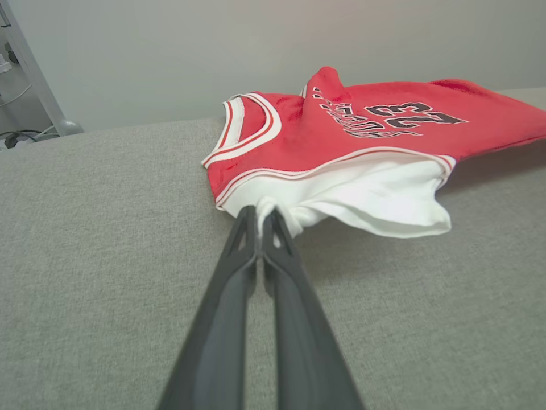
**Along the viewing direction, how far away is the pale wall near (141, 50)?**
45.9cm

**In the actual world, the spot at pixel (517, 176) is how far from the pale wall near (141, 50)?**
55.6cm

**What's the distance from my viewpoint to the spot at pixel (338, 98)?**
37.8cm

